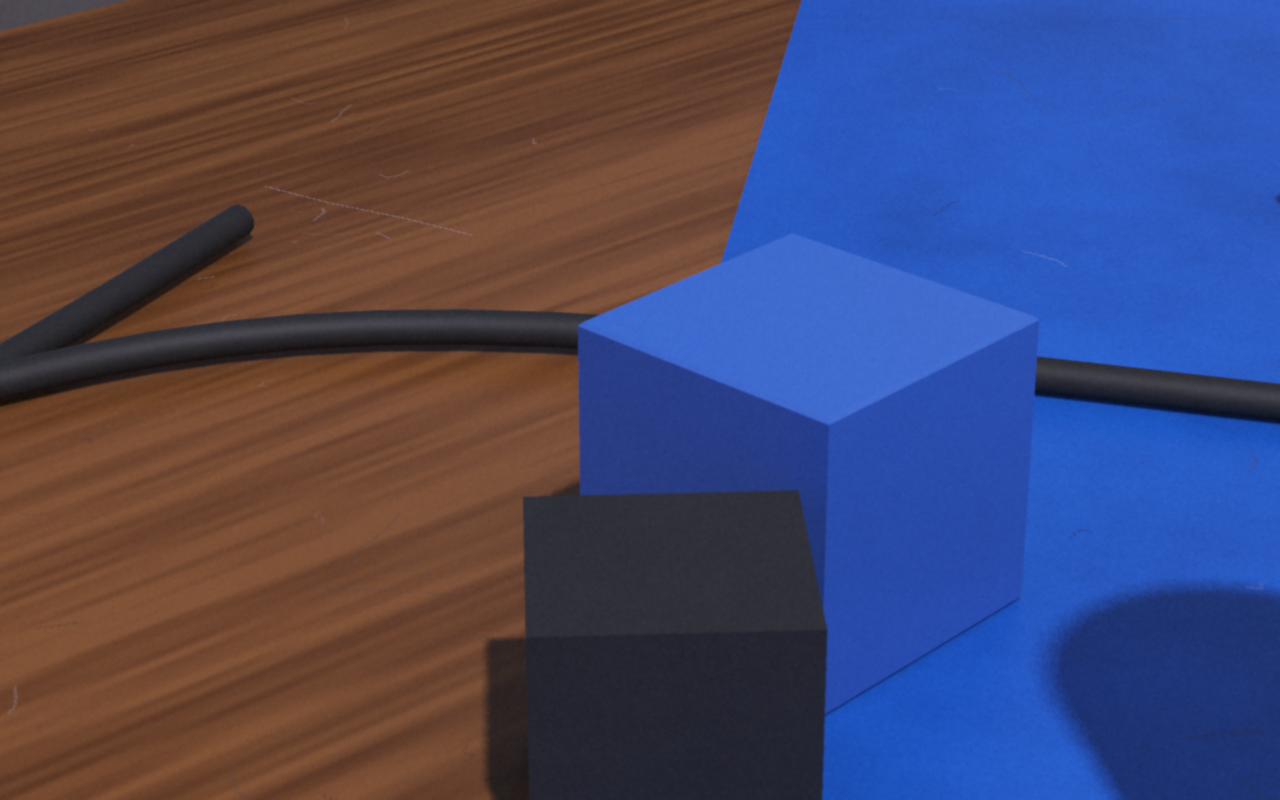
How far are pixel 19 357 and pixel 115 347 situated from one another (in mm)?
17

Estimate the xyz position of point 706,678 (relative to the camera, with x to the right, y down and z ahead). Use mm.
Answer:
(8, 35, 360)

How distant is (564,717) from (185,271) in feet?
0.718

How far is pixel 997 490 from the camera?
426 millimetres

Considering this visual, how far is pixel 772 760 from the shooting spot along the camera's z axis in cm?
36.5

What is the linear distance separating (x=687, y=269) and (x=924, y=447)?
0.530 feet

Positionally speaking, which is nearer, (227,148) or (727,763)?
(727,763)

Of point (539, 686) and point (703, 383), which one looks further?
point (703, 383)

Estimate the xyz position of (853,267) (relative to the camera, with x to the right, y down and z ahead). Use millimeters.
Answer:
(33, -20, 436)

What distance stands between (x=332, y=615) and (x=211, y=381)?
0.090 m

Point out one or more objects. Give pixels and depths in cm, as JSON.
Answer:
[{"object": "cube", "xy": [673, 647], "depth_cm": 35.7}]

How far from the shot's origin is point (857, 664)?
1.351 ft

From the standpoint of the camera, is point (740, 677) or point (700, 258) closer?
point (740, 677)

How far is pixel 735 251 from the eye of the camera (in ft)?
1.862

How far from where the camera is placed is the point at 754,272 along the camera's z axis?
17.11 inches

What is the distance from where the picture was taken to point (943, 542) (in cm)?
41.9

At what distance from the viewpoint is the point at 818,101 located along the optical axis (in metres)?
0.647

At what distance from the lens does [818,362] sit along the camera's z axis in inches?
15.94
